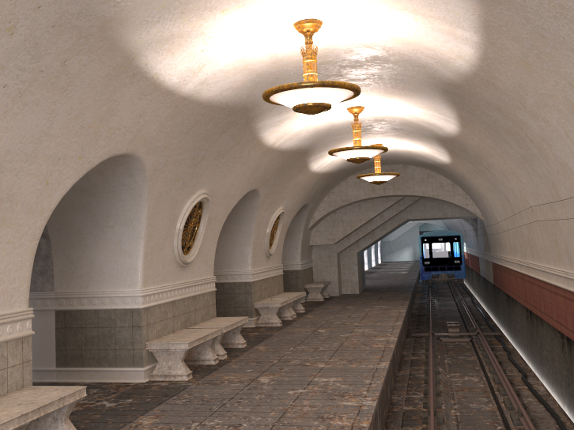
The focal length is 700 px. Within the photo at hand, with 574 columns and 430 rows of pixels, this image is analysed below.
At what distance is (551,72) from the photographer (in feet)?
19.3

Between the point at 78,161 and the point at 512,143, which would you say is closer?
the point at 78,161

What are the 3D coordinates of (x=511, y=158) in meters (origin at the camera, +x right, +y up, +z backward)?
(3.29, 0.83, -10.37)

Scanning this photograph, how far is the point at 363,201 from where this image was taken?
2221 centimetres

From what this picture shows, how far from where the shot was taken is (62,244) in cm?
959

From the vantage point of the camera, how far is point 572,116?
6318 millimetres

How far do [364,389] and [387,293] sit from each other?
1508 centimetres

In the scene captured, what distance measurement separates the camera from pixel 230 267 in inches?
605

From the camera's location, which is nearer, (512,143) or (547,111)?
(547,111)

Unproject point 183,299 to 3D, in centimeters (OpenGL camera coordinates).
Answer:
(-162, -132, -1100)

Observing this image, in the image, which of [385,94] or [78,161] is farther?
[385,94]

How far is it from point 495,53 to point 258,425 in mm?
4191

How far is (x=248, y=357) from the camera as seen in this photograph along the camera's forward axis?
11.1m

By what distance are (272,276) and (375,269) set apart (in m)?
26.3

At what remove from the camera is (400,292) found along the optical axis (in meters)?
23.4

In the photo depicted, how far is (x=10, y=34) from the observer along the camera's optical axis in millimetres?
4915

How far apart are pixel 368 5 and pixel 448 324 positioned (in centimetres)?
1601

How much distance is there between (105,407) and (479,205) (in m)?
14.1

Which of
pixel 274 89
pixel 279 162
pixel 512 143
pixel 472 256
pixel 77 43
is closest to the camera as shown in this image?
pixel 77 43

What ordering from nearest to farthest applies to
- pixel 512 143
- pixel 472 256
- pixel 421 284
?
pixel 512 143 < pixel 472 256 < pixel 421 284

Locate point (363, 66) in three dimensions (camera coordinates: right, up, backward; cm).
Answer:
(99, 192, -907)

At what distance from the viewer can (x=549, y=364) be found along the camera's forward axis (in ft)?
41.1

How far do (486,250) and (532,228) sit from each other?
451 inches
